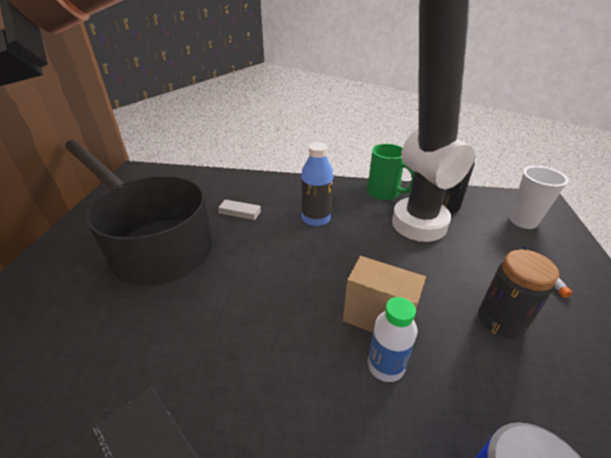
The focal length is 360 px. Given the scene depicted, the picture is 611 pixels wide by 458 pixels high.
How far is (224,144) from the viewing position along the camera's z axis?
9.135 feet

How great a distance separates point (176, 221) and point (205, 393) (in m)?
0.346

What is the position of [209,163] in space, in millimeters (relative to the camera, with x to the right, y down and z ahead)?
(-683, -464, 2537)

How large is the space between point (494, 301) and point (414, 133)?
0.281 metres

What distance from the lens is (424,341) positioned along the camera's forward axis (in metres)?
0.469

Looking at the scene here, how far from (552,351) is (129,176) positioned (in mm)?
838

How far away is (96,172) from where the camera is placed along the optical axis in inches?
24.14

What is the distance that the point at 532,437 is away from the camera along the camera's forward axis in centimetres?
27.6

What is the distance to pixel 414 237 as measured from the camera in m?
0.623

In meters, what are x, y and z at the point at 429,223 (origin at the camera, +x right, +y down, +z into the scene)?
(0.213, -0.009, 0.612)

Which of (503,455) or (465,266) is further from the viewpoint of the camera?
(465,266)

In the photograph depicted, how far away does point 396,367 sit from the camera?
406 mm

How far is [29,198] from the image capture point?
60.6 cm

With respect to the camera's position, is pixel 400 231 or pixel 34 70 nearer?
pixel 34 70

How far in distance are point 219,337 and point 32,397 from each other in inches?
8.46

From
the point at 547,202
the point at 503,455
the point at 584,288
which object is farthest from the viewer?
the point at 547,202

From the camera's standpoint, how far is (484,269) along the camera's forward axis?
1.888 feet
